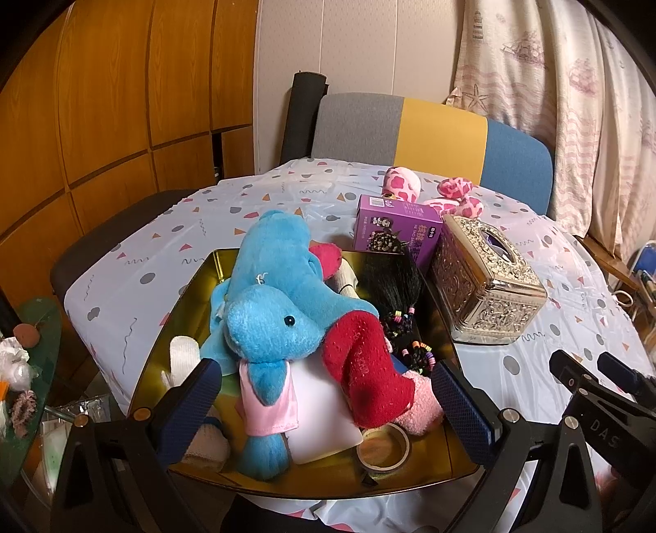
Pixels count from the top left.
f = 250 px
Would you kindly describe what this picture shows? A shiny gold tray full of soft toys and other small items sits on a patterned cloth, with a purple box and an ornate metallic box beside it and robot gripper parts at the edges of the view.
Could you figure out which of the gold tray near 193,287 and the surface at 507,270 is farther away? The gold tray near 193,287
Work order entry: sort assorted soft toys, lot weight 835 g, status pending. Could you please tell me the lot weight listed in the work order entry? 835 g
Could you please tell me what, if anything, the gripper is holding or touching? Nothing that I can clearly see
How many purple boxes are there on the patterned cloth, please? One purple box
